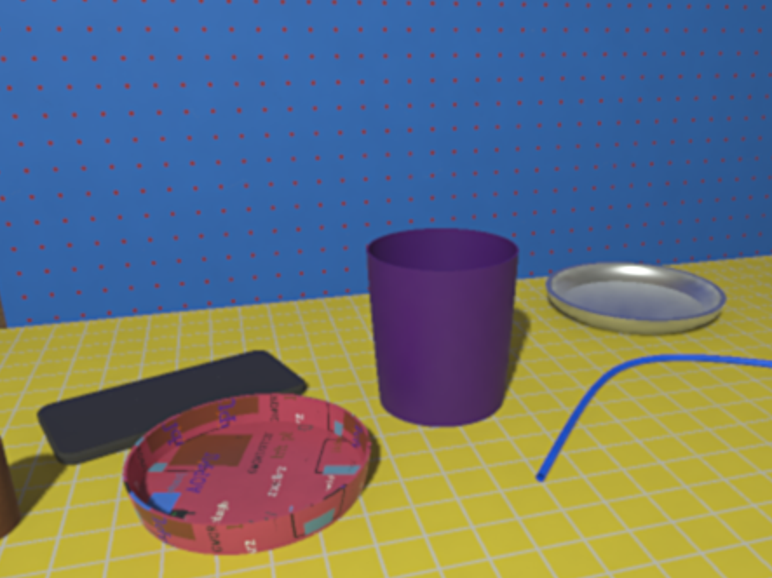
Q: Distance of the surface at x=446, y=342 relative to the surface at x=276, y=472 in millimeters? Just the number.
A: 125
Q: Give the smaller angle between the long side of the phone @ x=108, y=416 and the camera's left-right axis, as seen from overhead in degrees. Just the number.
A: 33
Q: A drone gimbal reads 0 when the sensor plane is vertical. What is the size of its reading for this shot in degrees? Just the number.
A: 20
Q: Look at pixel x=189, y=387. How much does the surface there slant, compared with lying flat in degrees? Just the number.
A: 0
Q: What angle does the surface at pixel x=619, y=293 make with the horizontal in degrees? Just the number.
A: 0
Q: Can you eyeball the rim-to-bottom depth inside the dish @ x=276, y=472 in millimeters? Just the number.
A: 17
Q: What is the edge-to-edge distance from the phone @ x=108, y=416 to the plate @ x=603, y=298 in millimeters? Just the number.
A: 234
